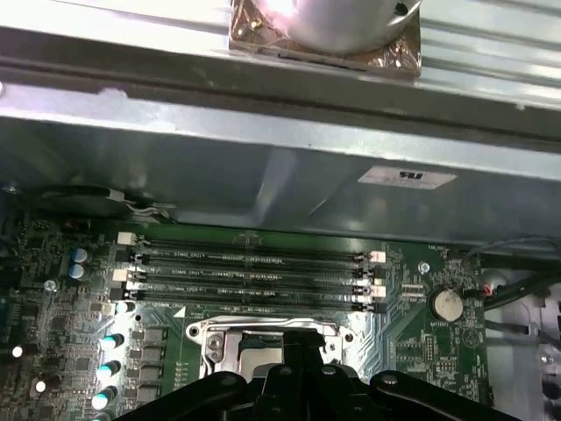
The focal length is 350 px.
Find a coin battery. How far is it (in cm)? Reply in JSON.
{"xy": [446, 303], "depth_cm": 22.4}
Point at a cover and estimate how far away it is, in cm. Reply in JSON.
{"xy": [263, 331], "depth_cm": 20.5}
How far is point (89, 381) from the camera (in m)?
0.189
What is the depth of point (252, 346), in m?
0.199
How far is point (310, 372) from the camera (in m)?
0.117
